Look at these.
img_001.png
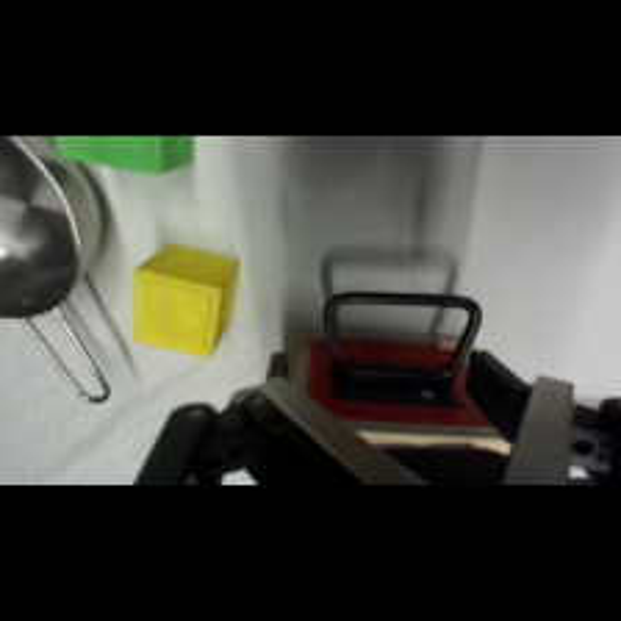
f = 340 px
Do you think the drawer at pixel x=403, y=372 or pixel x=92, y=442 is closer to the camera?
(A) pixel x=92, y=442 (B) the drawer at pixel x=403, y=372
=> B
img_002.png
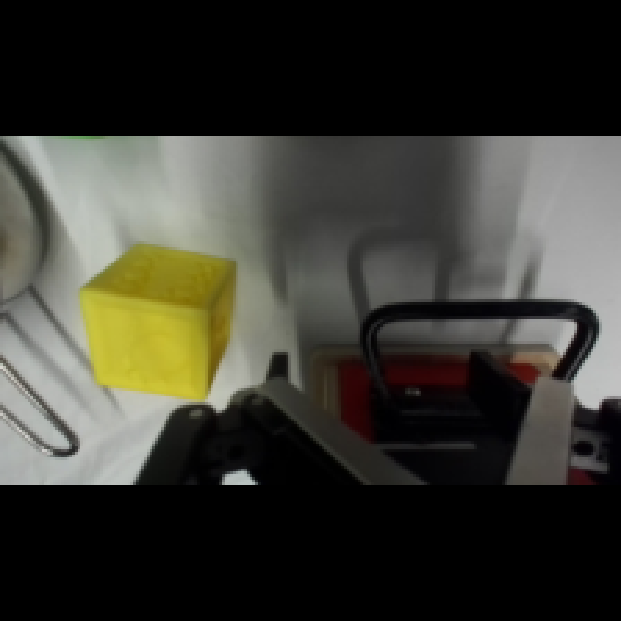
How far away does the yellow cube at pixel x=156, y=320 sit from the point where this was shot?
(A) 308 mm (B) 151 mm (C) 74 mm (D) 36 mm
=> B
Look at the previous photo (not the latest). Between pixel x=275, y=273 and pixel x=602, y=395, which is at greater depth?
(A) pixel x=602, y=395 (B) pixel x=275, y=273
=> A
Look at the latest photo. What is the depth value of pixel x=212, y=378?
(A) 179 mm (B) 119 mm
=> A
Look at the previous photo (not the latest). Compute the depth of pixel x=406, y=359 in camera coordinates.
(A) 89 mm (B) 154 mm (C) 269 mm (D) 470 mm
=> C
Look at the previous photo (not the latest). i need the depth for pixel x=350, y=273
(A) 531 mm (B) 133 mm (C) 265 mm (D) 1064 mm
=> C
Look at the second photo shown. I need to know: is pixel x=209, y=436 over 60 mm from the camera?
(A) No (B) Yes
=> B
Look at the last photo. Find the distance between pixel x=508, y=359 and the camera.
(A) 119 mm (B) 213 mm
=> B
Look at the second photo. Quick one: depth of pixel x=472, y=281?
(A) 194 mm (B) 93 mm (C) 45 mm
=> A
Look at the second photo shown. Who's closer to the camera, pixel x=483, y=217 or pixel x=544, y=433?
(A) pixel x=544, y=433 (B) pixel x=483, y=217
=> A
